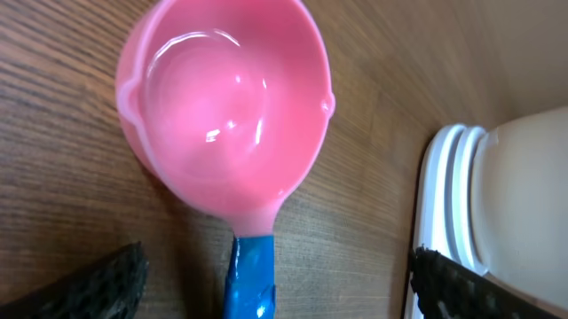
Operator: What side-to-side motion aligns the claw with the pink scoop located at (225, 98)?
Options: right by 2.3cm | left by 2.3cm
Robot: left by 2.3cm
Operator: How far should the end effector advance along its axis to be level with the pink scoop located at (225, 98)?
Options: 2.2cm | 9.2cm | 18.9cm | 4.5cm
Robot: 4.5cm
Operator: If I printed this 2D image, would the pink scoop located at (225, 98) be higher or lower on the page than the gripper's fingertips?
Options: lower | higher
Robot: higher
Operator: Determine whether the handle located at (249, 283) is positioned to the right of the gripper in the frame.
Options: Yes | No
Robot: No
